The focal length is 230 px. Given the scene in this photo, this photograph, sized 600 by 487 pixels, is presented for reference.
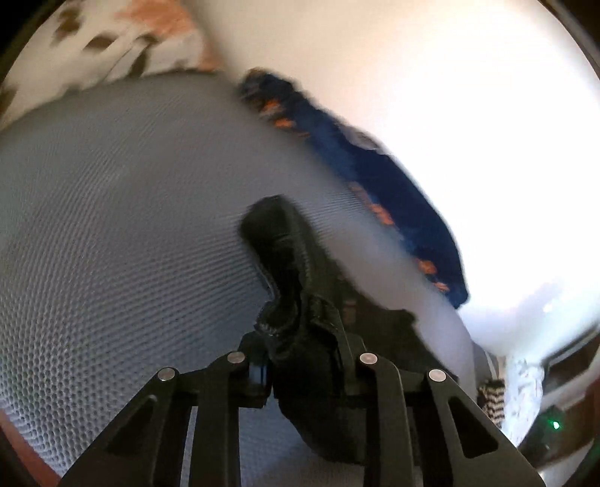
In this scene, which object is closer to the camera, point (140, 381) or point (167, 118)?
point (140, 381)

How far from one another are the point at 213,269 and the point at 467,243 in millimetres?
643

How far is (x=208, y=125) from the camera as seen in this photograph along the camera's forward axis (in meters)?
0.290

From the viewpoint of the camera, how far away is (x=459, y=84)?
1.037 feet

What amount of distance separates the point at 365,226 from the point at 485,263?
1.520ft

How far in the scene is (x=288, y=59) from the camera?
39.3cm

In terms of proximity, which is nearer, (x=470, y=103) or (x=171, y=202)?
(x=171, y=202)

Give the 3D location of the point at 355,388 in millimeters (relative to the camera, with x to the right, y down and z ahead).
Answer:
(18, 44, 64)

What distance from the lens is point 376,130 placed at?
44.7 cm

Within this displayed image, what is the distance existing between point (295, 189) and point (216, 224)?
6.24 inches

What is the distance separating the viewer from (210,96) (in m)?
0.328

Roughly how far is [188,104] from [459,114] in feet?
1.790

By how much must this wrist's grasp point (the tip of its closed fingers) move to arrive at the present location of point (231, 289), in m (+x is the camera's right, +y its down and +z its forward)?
(-0.062, -0.002, 0.071)

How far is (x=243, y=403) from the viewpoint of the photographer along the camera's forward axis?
0.208ft

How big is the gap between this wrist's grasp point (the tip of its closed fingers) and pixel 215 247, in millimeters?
120

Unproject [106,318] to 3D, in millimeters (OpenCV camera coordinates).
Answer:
(-140, 48, 118)

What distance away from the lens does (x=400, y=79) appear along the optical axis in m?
0.361

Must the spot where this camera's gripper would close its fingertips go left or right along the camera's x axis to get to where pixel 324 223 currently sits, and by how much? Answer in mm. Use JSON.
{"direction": "right", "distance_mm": 37}

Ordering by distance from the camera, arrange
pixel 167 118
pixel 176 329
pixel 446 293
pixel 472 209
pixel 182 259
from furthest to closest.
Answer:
pixel 446 293, pixel 472 209, pixel 167 118, pixel 182 259, pixel 176 329

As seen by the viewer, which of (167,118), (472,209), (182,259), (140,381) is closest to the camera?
(140,381)

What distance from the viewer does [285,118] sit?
399mm

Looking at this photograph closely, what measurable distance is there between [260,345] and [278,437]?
0.459 feet

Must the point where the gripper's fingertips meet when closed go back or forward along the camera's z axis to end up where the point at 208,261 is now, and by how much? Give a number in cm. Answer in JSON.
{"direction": "forward", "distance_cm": 6.9}

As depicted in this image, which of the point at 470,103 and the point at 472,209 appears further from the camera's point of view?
the point at 472,209

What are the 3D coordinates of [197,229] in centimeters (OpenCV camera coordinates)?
(-9.9, -2.3, 20.7)

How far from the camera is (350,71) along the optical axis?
15.03 inches

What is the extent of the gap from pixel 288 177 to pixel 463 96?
44.7cm
